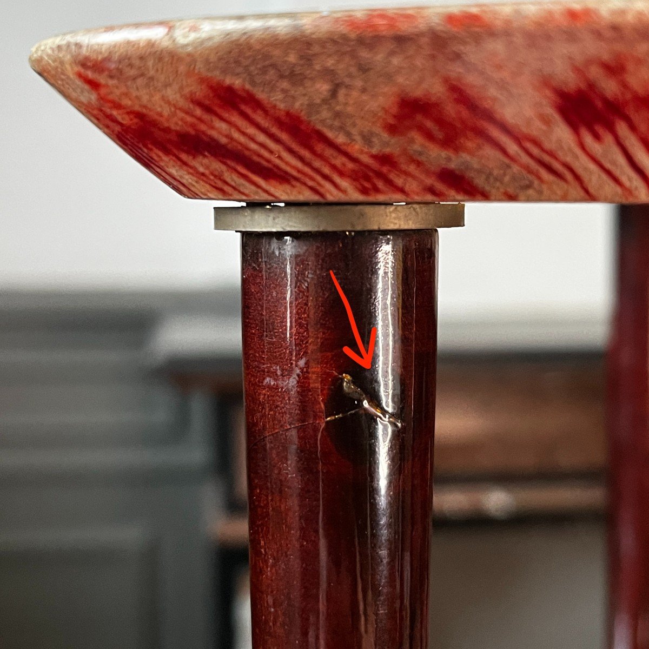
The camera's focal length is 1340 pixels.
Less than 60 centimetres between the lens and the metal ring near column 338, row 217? Yes
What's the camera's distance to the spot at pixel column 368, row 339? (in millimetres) 323 millimetres
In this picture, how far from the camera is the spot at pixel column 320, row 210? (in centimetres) 31.9 centimetres
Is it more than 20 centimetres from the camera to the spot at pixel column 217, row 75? Yes
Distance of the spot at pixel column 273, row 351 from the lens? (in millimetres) 331 millimetres
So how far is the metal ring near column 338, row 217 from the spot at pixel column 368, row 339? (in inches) 1.2 inches
